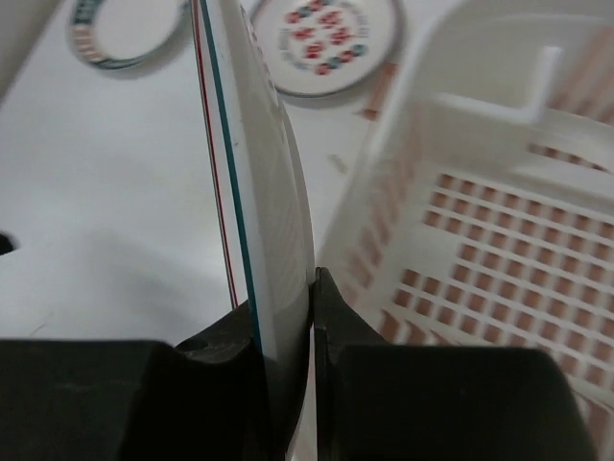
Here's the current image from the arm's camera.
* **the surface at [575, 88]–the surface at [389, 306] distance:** 26 centimeters.
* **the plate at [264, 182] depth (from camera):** 10 centimeters.
